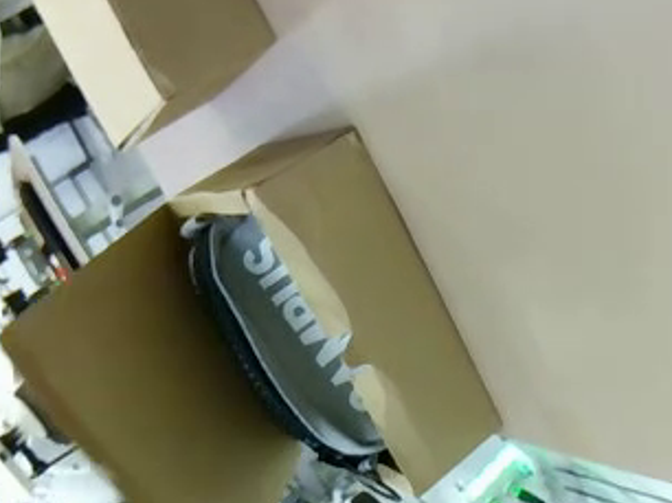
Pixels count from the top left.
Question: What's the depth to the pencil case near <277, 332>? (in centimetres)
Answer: 59.5

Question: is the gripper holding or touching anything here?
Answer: can't tell, no gripper clearly in view

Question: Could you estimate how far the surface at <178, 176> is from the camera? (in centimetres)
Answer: 90.2

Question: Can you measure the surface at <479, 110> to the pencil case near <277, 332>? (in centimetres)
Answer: 27.4

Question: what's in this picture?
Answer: A grey zippered pouch with white lettering sits in an open cardboard box on a pale tan surface, with part of another box and a cluttered room at the left.

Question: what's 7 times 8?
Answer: 56

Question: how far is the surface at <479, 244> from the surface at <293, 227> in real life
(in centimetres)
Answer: 11.4

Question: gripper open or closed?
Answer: can't tell from this view

